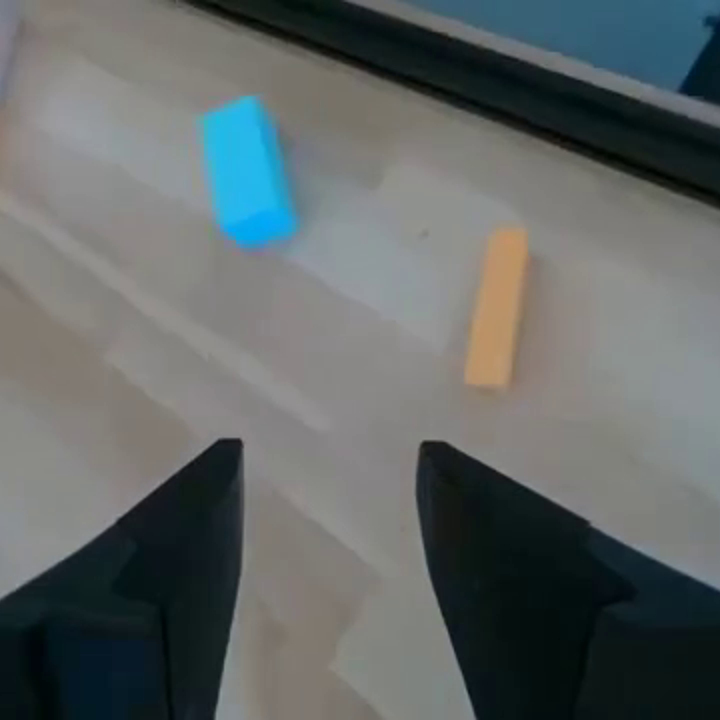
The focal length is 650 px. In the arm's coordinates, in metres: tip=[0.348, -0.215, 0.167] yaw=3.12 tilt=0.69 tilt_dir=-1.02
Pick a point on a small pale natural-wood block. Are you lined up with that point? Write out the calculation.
Small pale natural-wood block: at (497, 321)
Going straight down, the gripper lands at: (469, 483)
Error right in the picture ≈ 0.017 m
Error up in the picture ≈ 0.061 m
Picture right, in the arm's axes = (cos(yaw), sin(yaw)) = (cos(3.12), sin(3.12)) = (-1.000, 0.022)
Picture up, in the arm's axes = (-sin(yaw), cos(yaw)) = (-0.022, -1.000)
Move = error right × picture right + error up × picture up = 0.017 × (-1.000, 0.022) + 0.061 × (-0.022, -1.000) = (-0.018, -0.061) m
Target = tip + move = (0.348, -0.215) + (-0.018, -0.061) = (0.330, -0.276) m
Length of the move = √((-0.018)² + (-0.061)²) = 0.064 m
Lined up (within 0.02 m)? 0.064 ≥ 0.02, so no
